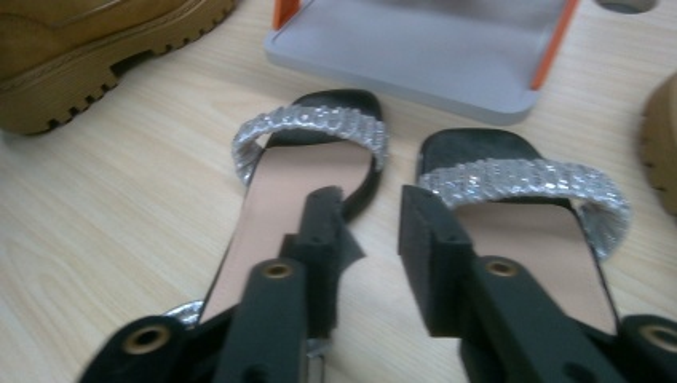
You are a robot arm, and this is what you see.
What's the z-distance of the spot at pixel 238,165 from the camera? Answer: 23.5 centimetres or so.
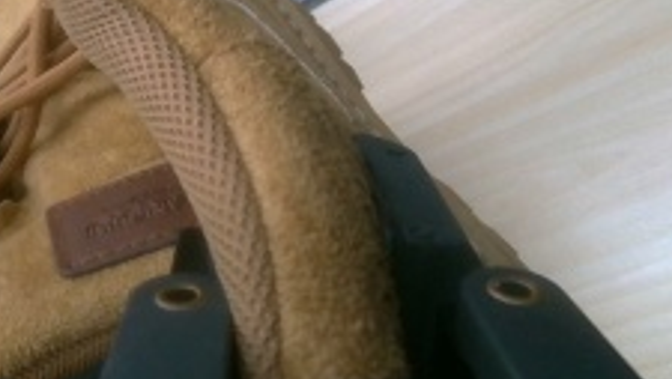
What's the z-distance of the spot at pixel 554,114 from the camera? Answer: 34.7 centimetres or so.
